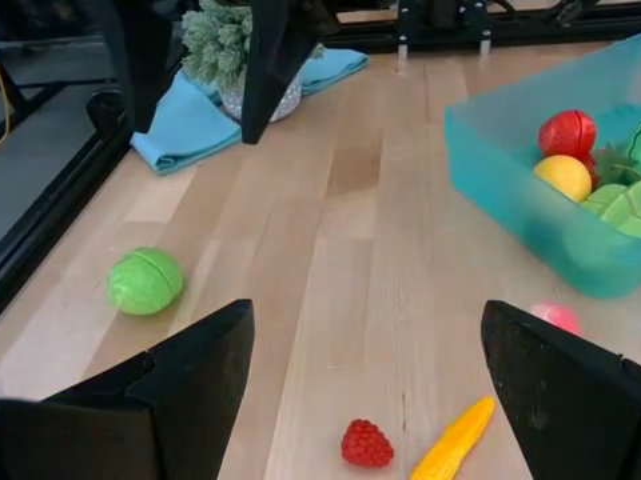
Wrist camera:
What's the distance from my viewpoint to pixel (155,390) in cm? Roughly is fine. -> 6 cm.
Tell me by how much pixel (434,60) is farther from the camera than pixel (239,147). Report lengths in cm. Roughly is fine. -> 9 cm.
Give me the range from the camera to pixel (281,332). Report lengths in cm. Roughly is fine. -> 29 cm.
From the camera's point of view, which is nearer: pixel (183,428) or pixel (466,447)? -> Pixel (183,428).
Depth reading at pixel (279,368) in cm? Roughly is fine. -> 27 cm.
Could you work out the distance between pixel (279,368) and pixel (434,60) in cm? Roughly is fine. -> 47 cm.
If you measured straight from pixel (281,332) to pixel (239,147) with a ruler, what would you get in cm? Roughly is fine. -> 25 cm.
